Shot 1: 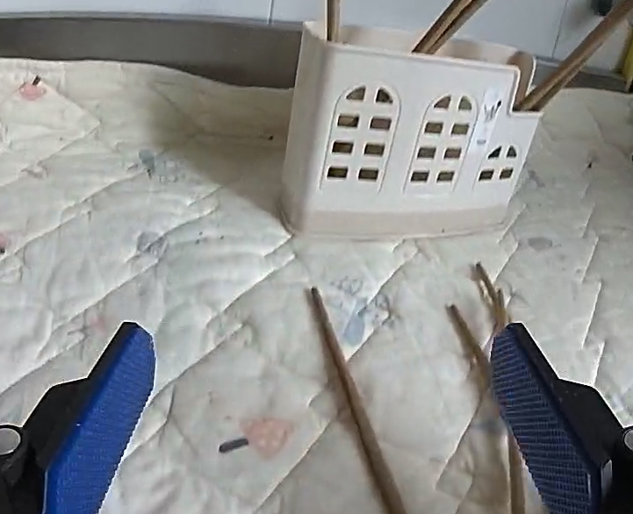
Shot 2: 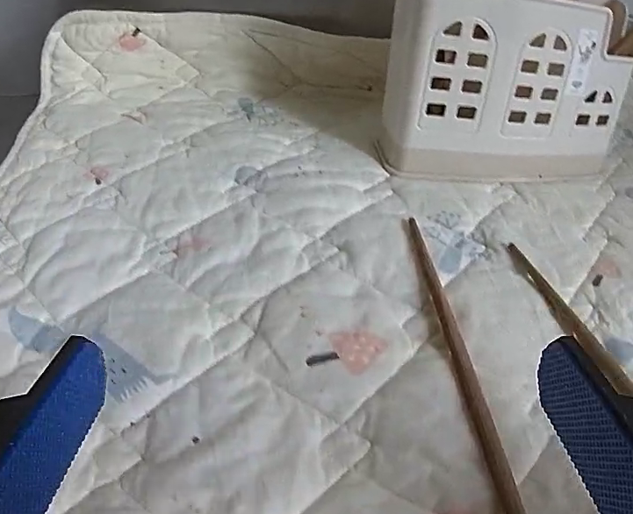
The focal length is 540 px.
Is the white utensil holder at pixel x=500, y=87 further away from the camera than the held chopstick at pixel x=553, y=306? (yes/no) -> yes
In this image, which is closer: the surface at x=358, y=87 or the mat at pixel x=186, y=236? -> the mat at pixel x=186, y=236
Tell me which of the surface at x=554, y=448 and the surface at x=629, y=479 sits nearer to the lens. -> the surface at x=629, y=479
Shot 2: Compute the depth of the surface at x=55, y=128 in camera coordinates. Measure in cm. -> 40.2 centimeters
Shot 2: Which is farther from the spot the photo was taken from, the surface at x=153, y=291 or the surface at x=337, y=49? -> the surface at x=337, y=49
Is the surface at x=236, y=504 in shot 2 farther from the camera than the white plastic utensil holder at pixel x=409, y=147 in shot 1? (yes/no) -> no
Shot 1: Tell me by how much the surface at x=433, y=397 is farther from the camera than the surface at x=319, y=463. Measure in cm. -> 4.4 centimeters
